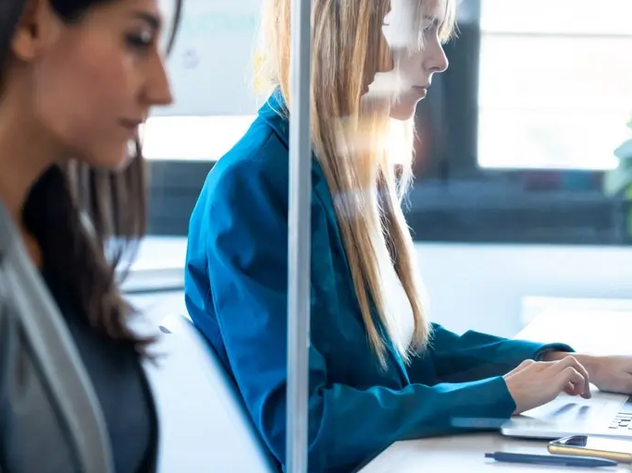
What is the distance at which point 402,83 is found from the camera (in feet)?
4.93

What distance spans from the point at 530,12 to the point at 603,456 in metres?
1.35

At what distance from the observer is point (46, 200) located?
2.58ft

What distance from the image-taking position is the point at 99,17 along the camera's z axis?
75cm

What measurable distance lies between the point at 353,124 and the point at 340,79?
0.06m

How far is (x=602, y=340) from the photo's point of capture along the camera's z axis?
5.69 feet

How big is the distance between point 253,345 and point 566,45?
1348mm

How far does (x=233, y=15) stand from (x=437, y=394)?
1.61 feet

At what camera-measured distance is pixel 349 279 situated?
1.40 m

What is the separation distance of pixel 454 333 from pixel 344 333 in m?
0.32

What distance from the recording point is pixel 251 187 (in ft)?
4.25

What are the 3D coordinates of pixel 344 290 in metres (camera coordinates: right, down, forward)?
(0.03, 0.06, 1.39)

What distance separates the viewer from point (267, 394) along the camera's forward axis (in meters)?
1.29

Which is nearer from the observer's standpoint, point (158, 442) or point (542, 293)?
point (158, 442)

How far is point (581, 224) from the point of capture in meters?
2.35

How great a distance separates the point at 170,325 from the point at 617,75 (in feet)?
5.32

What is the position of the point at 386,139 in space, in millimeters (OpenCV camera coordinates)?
(89, -124, 1507)

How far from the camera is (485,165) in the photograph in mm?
2289

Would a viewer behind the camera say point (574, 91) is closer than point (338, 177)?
No

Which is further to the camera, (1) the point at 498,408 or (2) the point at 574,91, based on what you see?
(2) the point at 574,91

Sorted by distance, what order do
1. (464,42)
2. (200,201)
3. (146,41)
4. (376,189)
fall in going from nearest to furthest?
(146,41) < (200,201) < (376,189) < (464,42)

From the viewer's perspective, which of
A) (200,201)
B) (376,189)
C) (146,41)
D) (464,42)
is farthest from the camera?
(464,42)

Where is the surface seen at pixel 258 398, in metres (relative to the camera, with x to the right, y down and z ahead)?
(-0.06, 0.18, 1.30)
